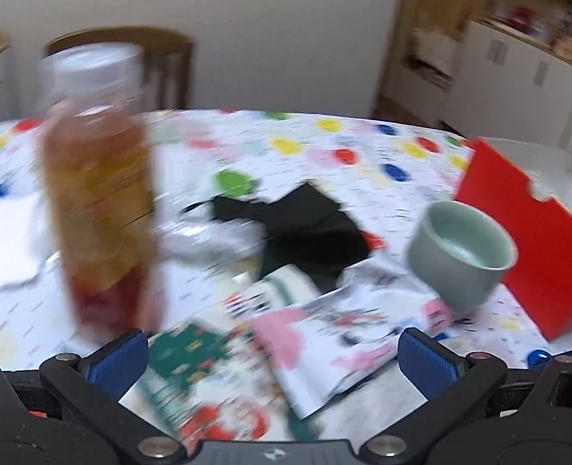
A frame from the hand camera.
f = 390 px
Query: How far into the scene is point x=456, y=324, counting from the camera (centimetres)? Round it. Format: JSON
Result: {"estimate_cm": 31}
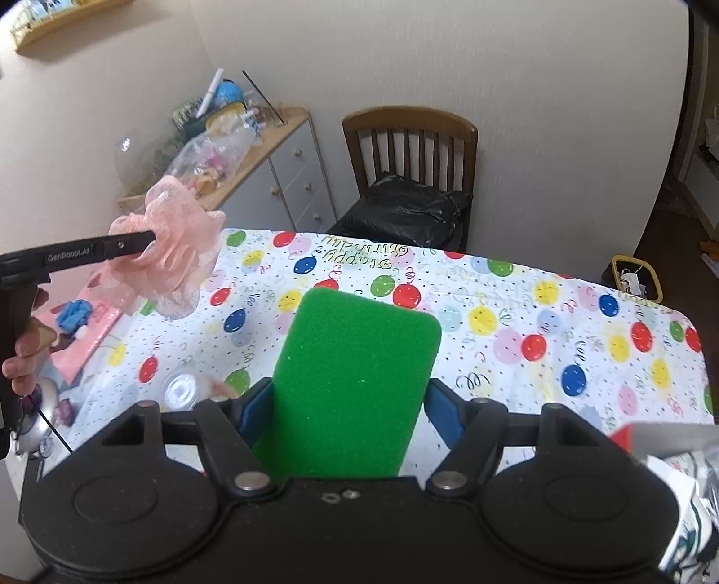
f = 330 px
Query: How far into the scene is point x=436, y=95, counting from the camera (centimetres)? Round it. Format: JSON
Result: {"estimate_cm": 85}
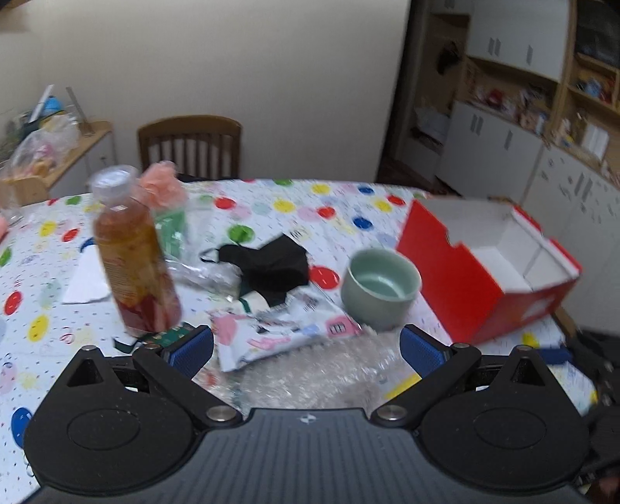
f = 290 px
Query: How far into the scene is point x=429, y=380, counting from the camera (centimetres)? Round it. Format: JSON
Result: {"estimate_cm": 7}
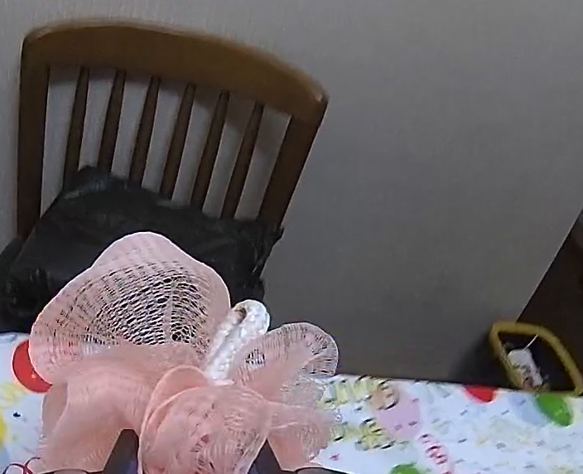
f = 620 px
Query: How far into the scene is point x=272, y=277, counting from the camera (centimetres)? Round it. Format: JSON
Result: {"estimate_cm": 120}
